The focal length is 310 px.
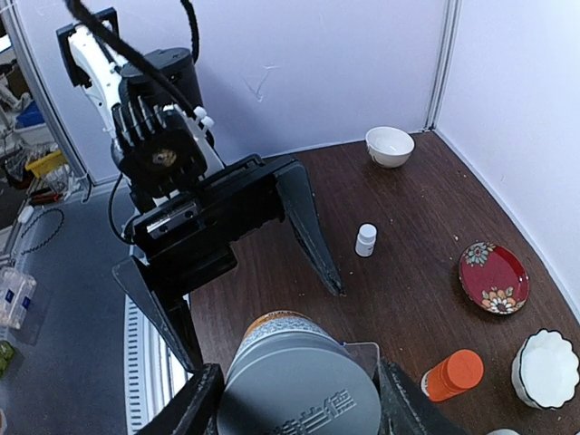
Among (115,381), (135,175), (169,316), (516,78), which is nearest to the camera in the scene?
(135,175)

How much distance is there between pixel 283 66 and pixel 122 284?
2.069ft

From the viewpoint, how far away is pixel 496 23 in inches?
19.57

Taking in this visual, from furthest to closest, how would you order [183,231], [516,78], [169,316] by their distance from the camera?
[516,78] > [183,231] > [169,316]

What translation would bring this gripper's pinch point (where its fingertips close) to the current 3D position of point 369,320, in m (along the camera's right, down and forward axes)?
(0.119, 0.116, 0.375)

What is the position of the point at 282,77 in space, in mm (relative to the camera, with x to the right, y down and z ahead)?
(-28, -322, 672)

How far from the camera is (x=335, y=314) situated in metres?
0.479

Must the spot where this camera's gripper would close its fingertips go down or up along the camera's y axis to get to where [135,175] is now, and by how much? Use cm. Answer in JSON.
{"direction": "up", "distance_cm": 7.3}

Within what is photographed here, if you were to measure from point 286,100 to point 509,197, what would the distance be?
1.954 ft

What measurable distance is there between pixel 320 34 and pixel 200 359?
0.677m

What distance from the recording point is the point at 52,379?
381mm

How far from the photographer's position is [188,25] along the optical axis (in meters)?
0.523

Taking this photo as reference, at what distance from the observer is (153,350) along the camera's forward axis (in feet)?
1.441

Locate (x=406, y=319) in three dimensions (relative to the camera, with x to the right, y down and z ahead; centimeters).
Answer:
(18.3, 17.1, 46.1)

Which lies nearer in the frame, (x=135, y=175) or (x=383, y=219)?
(x=135, y=175)

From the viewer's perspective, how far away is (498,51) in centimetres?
52.3

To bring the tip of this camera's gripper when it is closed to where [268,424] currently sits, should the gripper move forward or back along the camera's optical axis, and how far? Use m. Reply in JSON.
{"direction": "back", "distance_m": 0.017}

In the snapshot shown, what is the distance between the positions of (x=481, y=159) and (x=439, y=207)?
22.2 centimetres

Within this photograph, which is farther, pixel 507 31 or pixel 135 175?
pixel 507 31

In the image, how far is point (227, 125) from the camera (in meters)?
0.726

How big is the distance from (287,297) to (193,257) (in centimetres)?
32.3

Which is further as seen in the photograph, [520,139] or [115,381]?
[520,139]

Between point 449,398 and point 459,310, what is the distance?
16.7 centimetres

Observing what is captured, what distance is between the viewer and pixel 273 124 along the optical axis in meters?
0.758

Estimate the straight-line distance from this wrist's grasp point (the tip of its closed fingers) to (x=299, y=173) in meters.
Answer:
0.121

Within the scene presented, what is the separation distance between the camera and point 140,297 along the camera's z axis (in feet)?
0.509

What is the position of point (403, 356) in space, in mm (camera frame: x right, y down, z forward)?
(169, 219, 420)
